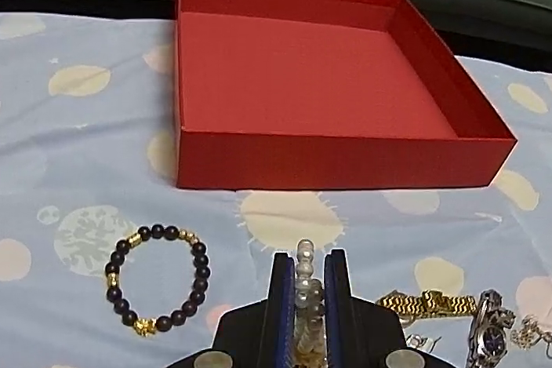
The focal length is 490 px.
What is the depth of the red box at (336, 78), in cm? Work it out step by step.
True size ~ 24.7 cm
Opposite edges: (176, 78), (470, 78)
Apparent size = 470 - 176 = 294 px
Distance = focal length * true size / apparent size = 490 * 24.7 / 294 = 41.2 cm
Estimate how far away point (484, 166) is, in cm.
34.8
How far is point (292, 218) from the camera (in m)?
0.29
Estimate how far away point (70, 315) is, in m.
0.21
